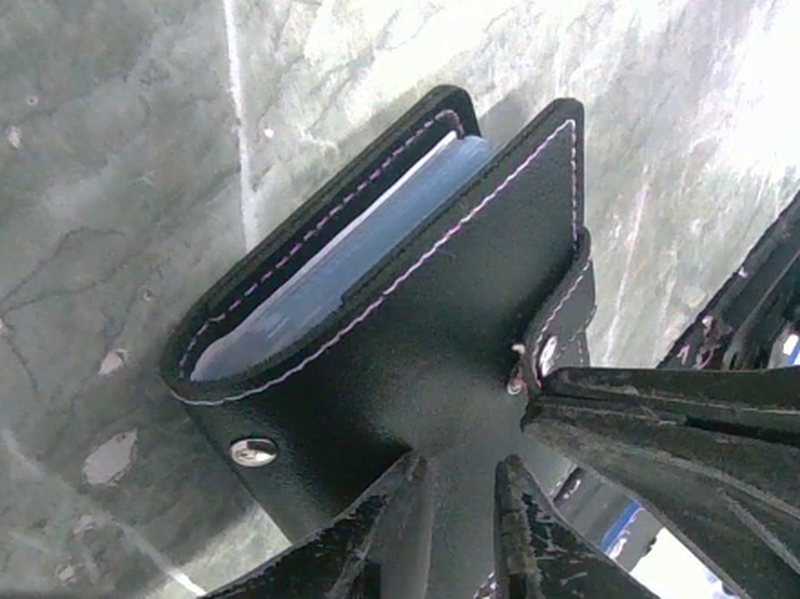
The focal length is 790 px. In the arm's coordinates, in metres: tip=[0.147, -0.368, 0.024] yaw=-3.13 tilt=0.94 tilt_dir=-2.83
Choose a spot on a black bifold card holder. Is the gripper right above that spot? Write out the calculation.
Black bifold card holder: pixel (361, 351)
Spot straight below the gripper: (445, 457)
Offset right in the picture ≈ -0.020 m
Offset up in the picture ≈ 0.037 m
Picture right, in the arm's axes = (cos(yaw), sin(yaw)) = (cos(-3.13), sin(-3.13)) = (-1.000, -0.012)
Picture up, in the arm's axes = (-sin(yaw), cos(yaw)) = (0.012, -1.000)
Move = offset right × picture right + offset up × picture up = -0.020 × (-1.000, -0.012) + 0.037 × (0.012, -1.000) = (0.020, -0.037) m
Goal = tip + move = (0.147, -0.368) + (0.020, -0.037) = (0.167, -0.405) m
Length of the move = √(0.020² + (-0.037)²) = 0.042 m
Lined up (within 0.02 m)? 0.042 ≥ 0.02, so no
